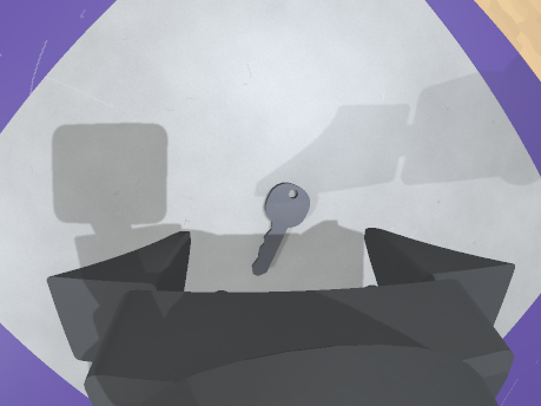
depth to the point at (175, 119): 15.2 cm
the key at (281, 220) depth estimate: 16.4 cm
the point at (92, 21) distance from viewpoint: 13.9 cm
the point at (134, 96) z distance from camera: 14.8 cm
